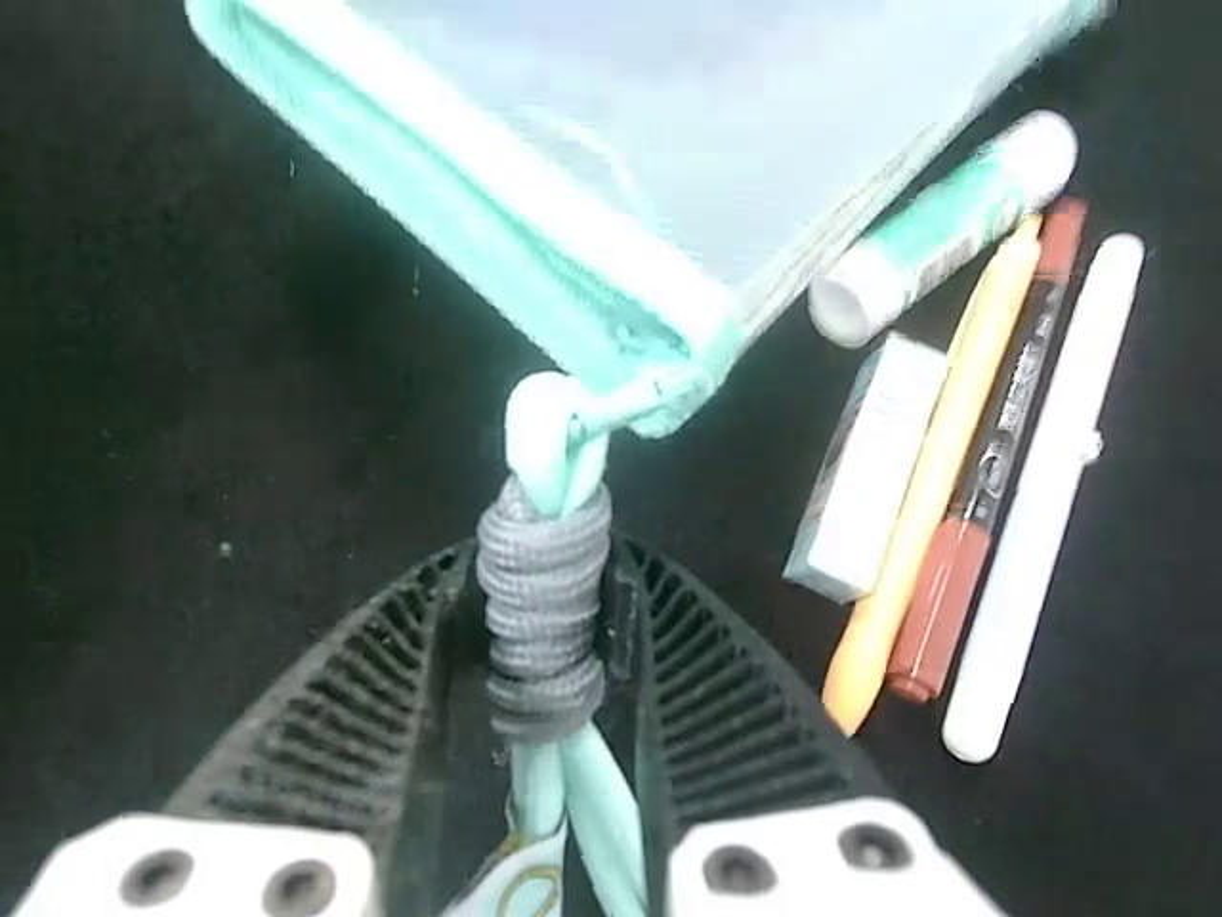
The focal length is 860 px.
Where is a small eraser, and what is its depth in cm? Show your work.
Position in the image: (863, 469)
Endpoints: (821, 595), (910, 341)
Apparent size = √((910 − 821)² + (595 − 341)²) = 269 px
Real size ≈ 6.5 cm
Distance from the camera = focal length × real size / apparent size = 860 × 6.5 / 269 = 20.8 cm
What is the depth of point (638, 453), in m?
0.198
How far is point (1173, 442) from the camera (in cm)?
21.6
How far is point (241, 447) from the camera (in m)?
0.184
